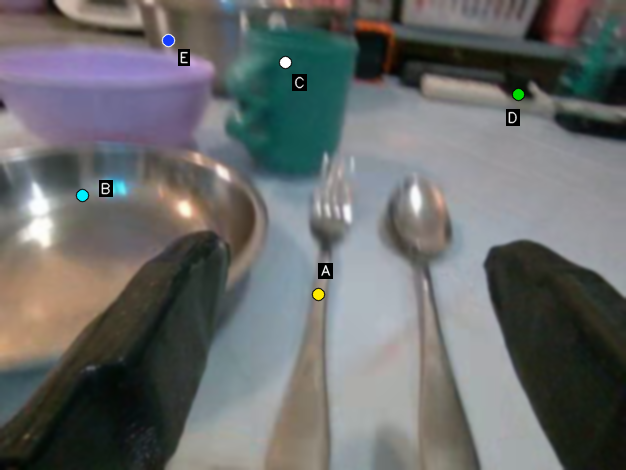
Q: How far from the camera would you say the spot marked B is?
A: around 8.5 inches
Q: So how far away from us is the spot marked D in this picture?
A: around 22.1 inches
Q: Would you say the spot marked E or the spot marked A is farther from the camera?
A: the spot marked E
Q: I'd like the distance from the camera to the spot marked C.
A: around 9.2 inches
